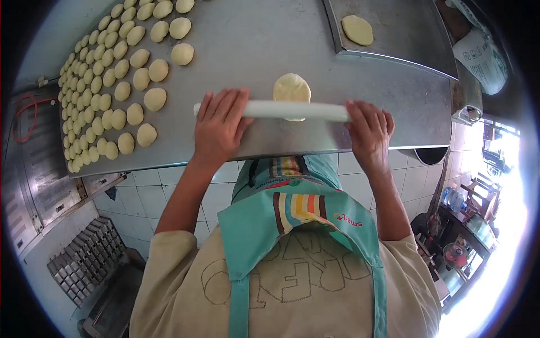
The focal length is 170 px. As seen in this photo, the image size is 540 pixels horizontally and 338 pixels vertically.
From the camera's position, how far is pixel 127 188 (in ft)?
5.031

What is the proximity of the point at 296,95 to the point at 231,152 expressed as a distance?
184 mm

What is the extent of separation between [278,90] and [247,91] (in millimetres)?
88

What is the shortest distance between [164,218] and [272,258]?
22.9 cm

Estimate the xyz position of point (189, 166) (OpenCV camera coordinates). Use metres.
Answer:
(-0.143, 0.002, 0.302)

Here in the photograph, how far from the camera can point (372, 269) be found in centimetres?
15.9

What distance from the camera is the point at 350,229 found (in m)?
0.231

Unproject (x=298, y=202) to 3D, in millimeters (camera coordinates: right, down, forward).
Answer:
(56, 63, 290)

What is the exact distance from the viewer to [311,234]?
0.236 meters

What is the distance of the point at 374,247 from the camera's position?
0.196m

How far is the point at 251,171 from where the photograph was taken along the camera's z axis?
1.602ft

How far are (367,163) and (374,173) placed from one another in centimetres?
2.6

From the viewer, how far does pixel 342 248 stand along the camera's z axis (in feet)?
0.675

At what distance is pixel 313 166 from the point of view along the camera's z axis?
19.88 inches

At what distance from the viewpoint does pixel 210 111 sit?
0.283 metres

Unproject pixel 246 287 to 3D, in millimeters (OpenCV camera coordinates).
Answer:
(-22, 134, 157)
